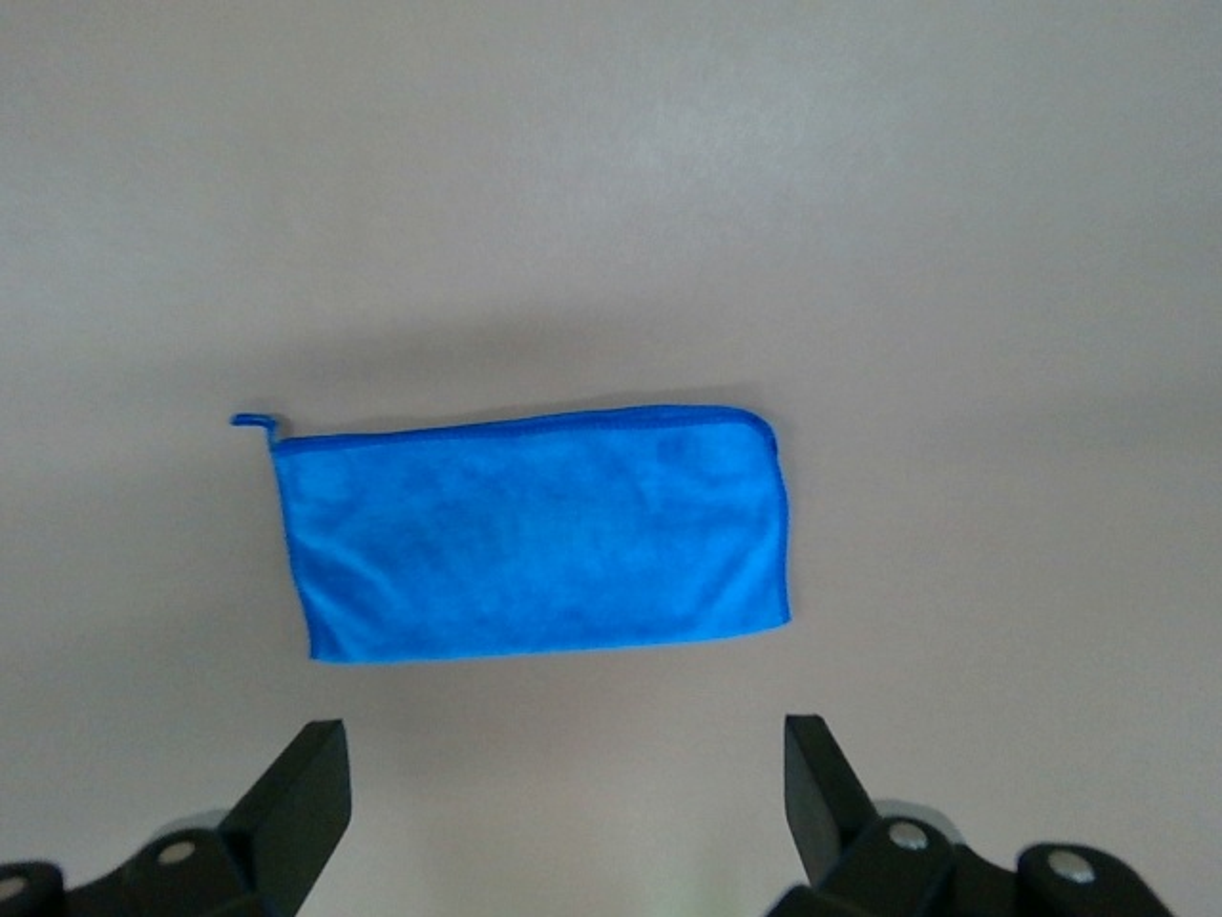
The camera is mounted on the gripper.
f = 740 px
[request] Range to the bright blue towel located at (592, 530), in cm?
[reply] around 44.0 cm
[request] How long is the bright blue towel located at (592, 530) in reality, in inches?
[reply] around 11.7 in
